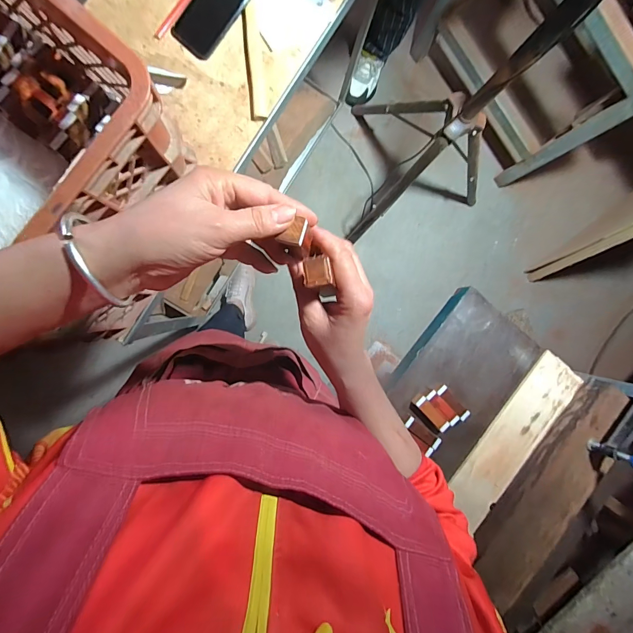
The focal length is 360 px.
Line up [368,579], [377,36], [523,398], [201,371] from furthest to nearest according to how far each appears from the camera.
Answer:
1. [377,36]
2. [523,398]
3. [201,371]
4. [368,579]

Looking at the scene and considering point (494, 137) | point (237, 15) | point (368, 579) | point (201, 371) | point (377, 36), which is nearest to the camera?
point (368, 579)

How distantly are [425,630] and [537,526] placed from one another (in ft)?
2.024

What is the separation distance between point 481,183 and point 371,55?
66.8 centimetres

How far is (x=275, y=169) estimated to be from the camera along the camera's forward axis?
124.5 centimetres

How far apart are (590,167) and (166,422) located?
6.338 feet

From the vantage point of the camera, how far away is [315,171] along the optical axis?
1414 millimetres

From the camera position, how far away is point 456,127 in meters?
0.896

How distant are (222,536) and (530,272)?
1.670 m

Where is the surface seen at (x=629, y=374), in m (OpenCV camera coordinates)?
(1.461, 0.269, 1.632)

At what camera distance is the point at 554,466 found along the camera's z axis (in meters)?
0.671

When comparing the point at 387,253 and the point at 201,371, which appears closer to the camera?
the point at 201,371

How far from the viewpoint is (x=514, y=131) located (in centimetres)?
123.3

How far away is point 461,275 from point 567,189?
585mm

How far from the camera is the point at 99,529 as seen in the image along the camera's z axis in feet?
0.629

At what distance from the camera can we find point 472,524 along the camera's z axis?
69.1 centimetres

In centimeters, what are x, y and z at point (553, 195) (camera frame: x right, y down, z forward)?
(101.2, -51.6, 150.8)

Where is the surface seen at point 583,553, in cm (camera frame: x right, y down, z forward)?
(98.2, 87.0, 128.2)

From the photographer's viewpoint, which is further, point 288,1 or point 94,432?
point 288,1

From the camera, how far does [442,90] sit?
4.363 ft

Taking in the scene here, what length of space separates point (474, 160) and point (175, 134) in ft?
3.407

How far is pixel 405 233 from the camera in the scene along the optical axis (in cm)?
148.5

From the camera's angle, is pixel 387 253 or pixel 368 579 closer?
pixel 368 579
